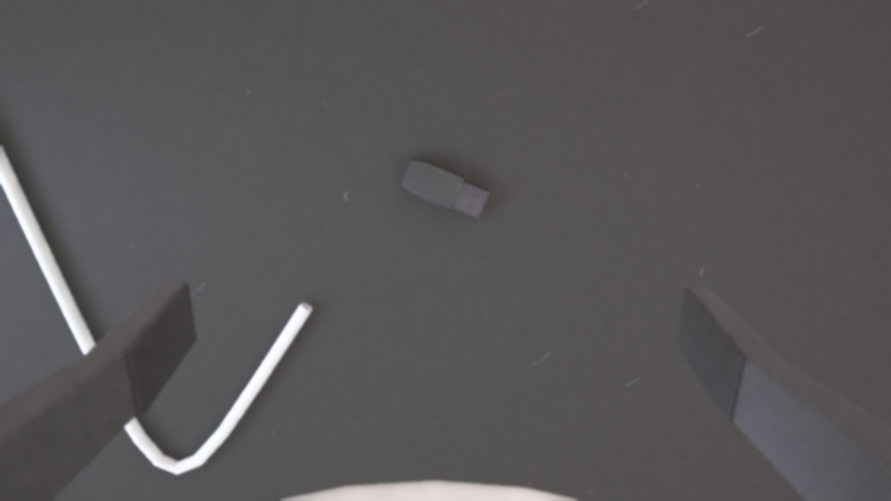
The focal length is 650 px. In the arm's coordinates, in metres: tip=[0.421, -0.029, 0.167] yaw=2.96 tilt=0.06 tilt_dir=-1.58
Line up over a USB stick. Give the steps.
USB stick: at (443, 187)
Going straight down, the gripper lands at: (442, 182)
Gap right in the picture: about 0.000 m
Gap up in the picture: about -0.002 m
Picture right, in the arm's axes = (cos(yaw), sin(yaw)) = (cos(2.96), sin(2.96)) = (-0.984, 0.181)
Picture up, in the arm's axes = (-sin(yaw), cos(yaw)) = (-0.181, -0.984)
Move = gap right * picture right + gap up * picture up = 0.000 * (-0.984, 0.181) + (-0.002) * (-0.181, -0.984) = (0.000, 0.002) m
Target = tip + move = (0.421, -0.029) + (0.000, 0.002) = (0.421, -0.027) m
Length of the move = sqrt(0.000^2 + 0.002^2) = 0.002 m
Already lined up (within 0.02 m)? 0.002 < 0.02, so yes
